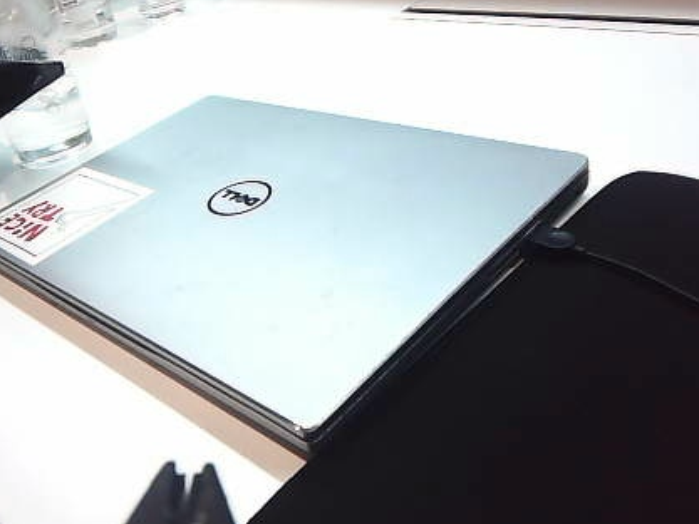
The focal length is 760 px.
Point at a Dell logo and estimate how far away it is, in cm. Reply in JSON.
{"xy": [240, 196], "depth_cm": 45.3}
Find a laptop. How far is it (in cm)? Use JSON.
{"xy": [280, 255], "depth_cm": 38.8}
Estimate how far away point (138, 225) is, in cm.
45.4
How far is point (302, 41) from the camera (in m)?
0.76
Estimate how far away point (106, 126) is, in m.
0.68
